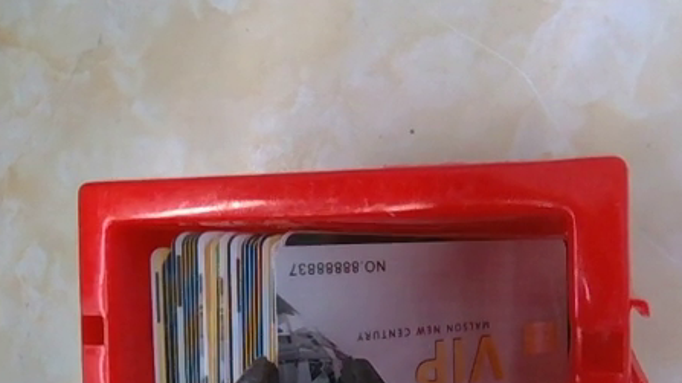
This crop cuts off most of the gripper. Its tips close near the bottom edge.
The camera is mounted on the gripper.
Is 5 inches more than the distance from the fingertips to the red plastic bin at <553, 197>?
Yes.

